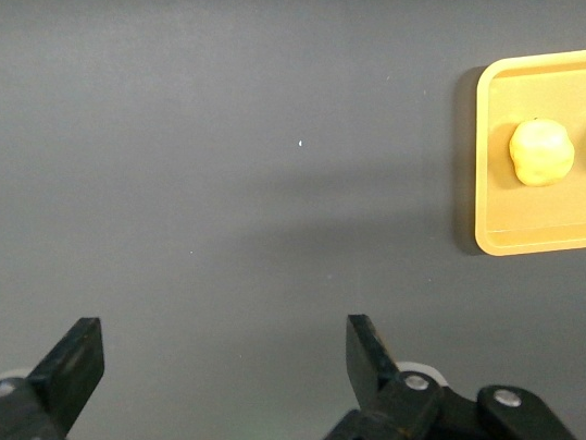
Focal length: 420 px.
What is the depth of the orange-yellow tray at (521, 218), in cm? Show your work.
Actual size ~ 26.4 cm
Edge pixels: (535, 56), (535, 251)
Size in pixels = 251 - 56 = 195 px
Distance from the camera = focal length * actual size / size in pixels = 420 * 26.4 / 195 = 56.9 cm
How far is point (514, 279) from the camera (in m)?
0.610
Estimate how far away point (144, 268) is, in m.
0.609
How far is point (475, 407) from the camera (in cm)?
10.0
